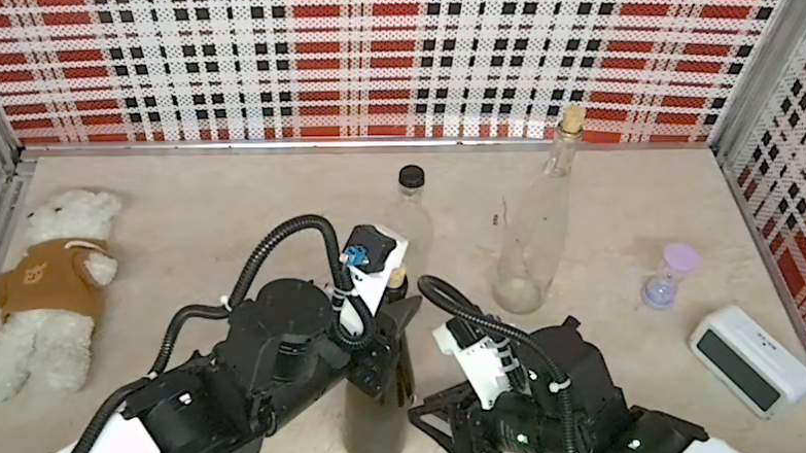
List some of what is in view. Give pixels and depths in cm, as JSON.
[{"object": "small clear black-capped bottle", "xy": [411, 177], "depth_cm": 84.3}, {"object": "white teddy bear brown shirt", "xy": [45, 300], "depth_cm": 98.1}, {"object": "white rectangular device", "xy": [726, 342], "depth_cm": 93.1}]
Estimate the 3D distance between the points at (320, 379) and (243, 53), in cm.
68.8
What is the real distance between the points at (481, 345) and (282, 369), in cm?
25.1
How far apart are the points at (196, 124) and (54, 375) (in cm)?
52.1
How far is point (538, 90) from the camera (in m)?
1.222
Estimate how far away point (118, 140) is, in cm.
127.0
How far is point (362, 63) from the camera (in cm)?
117.8
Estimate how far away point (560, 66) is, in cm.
118.0
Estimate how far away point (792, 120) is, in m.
1.100
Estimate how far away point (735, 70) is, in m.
1.164
